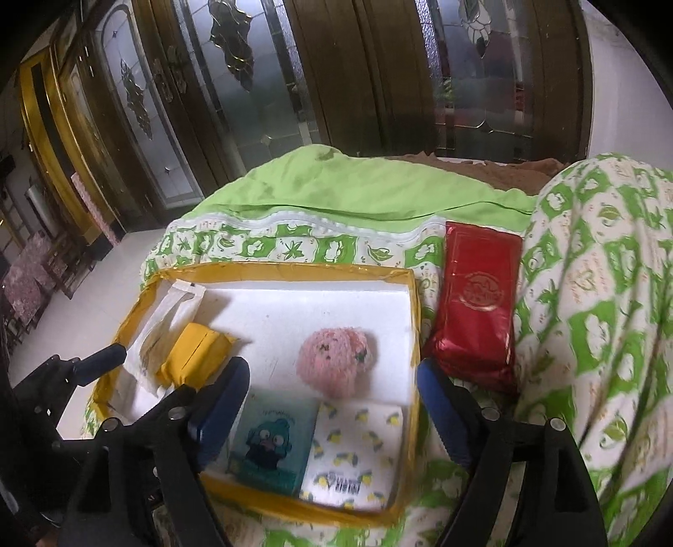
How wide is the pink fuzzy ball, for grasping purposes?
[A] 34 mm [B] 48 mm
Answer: B
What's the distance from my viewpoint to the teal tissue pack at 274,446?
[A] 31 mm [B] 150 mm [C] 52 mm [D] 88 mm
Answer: B
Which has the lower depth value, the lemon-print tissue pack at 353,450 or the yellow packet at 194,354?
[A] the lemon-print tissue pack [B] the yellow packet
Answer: A
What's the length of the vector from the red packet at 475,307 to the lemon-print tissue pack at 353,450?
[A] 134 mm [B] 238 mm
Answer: A
